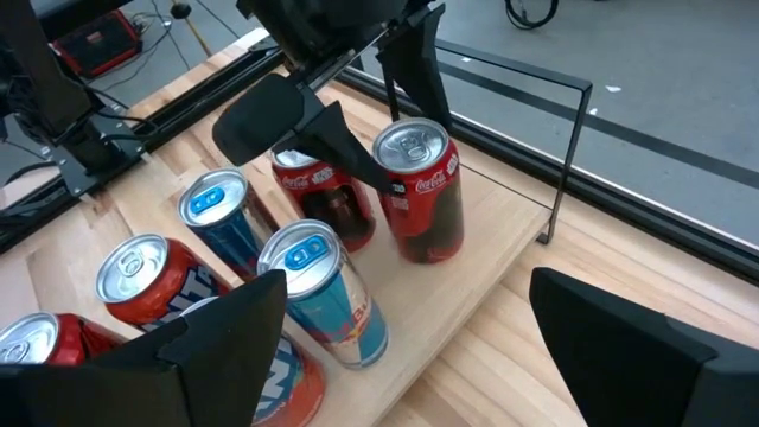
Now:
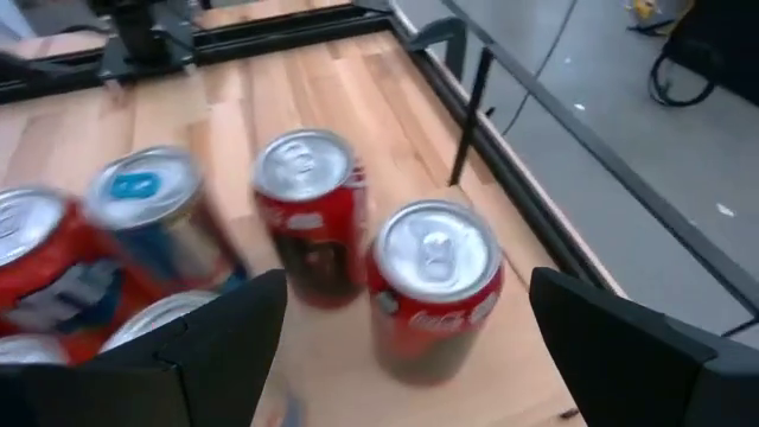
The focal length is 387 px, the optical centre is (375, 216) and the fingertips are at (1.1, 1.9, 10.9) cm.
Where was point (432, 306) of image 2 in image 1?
[423, 173]
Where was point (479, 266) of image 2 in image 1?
[438, 142]
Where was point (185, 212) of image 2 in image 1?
[245, 202]
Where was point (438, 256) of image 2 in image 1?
[412, 146]
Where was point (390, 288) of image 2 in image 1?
[395, 175]
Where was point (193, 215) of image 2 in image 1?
[250, 202]
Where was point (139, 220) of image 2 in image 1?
[221, 215]
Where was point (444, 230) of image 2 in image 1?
[408, 134]
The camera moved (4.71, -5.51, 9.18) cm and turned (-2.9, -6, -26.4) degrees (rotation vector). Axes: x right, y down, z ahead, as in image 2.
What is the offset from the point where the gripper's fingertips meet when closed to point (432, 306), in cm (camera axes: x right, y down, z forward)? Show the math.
In image 1: (423, 173)
Lens distortion: small
Corrected for the turn = (423, 173) rotated by (2.9, 6, 26.4) degrees = (483, 189)
Disparity in y = 189 − 306 = -117 px
Pixels from centre = 189 − 216 = -27 px
Depth = (focal length × move down − pixels from centre × move ahead) / disparity = (387 × (-5.51) − (-27) × 9.18) / (-117) = (-2132.37 − (-247.86)) / (-117) = -1884.51 / (-117) = 16.1 cm
Right of the camera = (x − centre x) × depth / focal length = (432 − 375) × 16.1 / 387 = 2.4 cm
Down from the camera = (y − centre y) × depth / focal length = (306 − 216) × 16.1 / 387 = 3.7 cm
Offset = (right, down, depth) − fingertips = (2.4, 3.7, 16.1) − (1.1, 1.9, 10.9) = (1.3, 1.8, 5.2) cm
Would closing now pinch that exact spot? no
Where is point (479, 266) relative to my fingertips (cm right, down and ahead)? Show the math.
In image 1: (438, 142)
Lens distortion: small
Corrected for the turn = (438, 142) rotated by (2.9, 6, 26.4) degrees = (512, 166)
Disparity in y = 166 − 266 = -100 px
Pixels from centre = 166 − 216 = -50 px
Depth = (focal length × move down − pixels from centre × move ahead) / disparity = (387 × (-5.51) − (-50) × 9.18) / (-100) = (-2132.37 − (-459)) / (-100) = -1673.37 / (-100) = 16.7 cm
Right of the camera = (x − centre x) × depth / focal length = (479 − 375) × 16.7 / 387 = 4.5 cm
Down from the camera = (y − centre y) × depth / focal length = (266 − 216) × 16.7 / 387 = 2.2 cm
Offset = (right, down, depth) − fingertips = (4.5, 2.2, 16.7) − (1.1, 1.9, 10.9) = (3.4, 0.3, 5.8) cm
Would closing now pinch that exact spot? no
